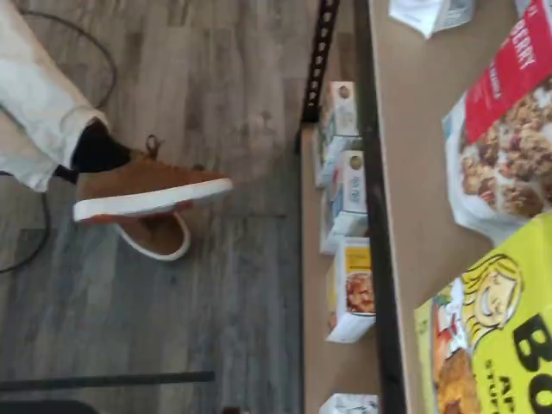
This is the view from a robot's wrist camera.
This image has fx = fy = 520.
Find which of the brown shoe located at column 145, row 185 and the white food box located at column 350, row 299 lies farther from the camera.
The brown shoe.
